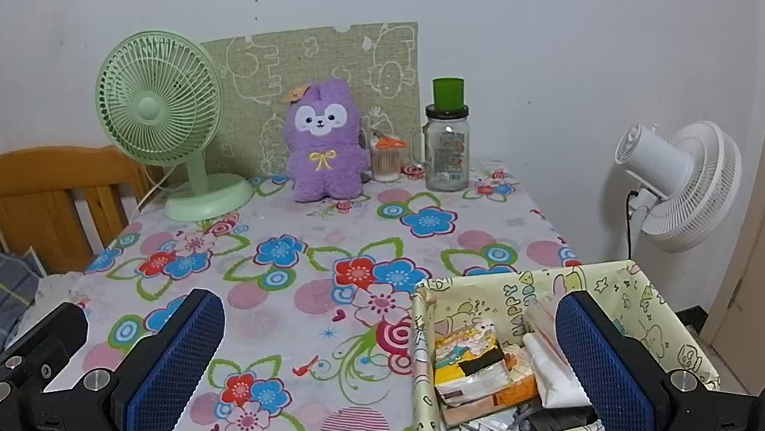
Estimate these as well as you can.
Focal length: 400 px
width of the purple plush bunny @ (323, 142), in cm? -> about 13.5 centimetres
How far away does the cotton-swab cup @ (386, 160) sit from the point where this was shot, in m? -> about 0.727 metres
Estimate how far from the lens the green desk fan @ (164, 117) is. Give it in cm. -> about 52.3 centimetres
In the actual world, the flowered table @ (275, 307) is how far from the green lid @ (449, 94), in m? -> about 0.415 metres
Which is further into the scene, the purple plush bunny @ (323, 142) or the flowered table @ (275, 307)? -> the purple plush bunny
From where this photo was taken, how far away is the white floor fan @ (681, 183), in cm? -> about 64.9 centimetres
